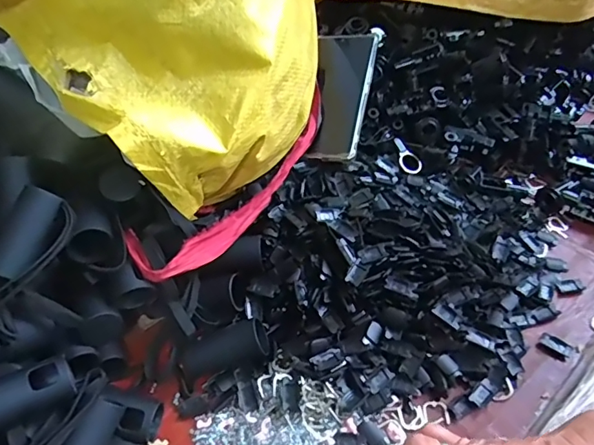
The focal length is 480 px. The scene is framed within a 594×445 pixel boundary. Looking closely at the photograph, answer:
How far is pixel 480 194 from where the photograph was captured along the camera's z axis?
1.581 feet

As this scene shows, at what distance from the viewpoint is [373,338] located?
391mm

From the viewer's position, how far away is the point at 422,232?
1.365 ft

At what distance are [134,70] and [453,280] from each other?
293 mm

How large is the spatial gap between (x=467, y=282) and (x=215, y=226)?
213 mm

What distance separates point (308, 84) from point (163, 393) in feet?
0.928

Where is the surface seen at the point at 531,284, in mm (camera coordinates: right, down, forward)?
(206, 54, 424)

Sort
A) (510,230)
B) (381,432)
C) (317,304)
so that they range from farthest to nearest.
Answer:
(510,230), (317,304), (381,432)

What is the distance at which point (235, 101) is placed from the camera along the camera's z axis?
33.6 centimetres

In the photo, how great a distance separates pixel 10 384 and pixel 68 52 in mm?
217

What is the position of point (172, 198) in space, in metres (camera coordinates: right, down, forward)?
(-0.091, -0.017, 0.352)

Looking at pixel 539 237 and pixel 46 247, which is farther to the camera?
pixel 539 237

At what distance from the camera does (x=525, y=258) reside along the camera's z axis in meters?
0.437

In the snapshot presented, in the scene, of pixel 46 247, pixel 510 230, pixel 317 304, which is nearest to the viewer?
pixel 46 247

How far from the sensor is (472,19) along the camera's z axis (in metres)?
0.528

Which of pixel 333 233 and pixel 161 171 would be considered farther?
pixel 333 233

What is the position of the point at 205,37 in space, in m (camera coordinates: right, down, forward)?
(-0.061, -0.123, 0.320)

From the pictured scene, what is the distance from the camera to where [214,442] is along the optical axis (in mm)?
352

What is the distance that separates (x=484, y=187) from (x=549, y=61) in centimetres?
22.6

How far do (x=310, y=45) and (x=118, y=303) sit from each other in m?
0.267

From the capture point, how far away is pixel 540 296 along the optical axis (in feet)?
1.390

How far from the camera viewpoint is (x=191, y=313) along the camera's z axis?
385 millimetres

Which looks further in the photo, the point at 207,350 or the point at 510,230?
the point at 510,230
